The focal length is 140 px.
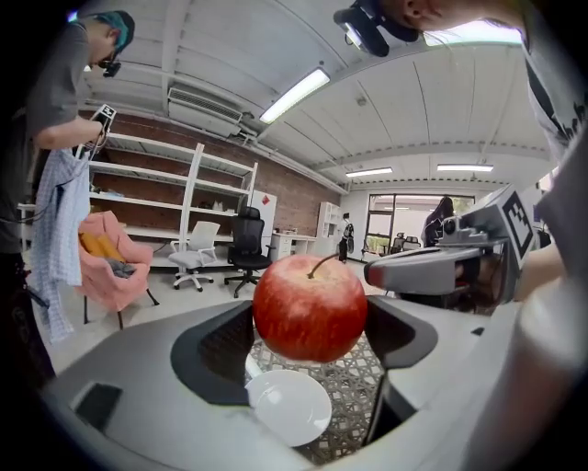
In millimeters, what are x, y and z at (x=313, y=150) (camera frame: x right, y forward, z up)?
(282, 2774, 1812)

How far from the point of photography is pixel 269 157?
260.6 centimetres

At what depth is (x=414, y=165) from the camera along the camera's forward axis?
2.384 metres

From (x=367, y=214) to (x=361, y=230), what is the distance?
0.548 meters

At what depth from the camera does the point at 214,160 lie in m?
1.663

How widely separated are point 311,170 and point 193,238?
9.197 feet

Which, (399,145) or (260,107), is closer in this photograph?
(260,107)

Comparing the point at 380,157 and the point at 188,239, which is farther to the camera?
the point at 380,157

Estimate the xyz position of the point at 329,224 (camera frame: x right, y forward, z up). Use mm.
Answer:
(874, 4191, 280)

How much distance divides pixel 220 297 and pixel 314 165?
357.1 cm

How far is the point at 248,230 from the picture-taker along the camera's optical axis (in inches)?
70.93

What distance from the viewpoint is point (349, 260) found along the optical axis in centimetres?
436.6

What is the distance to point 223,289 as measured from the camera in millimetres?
1454

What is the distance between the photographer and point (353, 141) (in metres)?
2.205

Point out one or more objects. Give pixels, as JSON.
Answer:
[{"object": "apple", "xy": [309, 308]}, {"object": "white plate", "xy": [289, 408]}]

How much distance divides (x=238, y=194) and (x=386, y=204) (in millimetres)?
4183

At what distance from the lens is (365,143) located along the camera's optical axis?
2163 millimetres
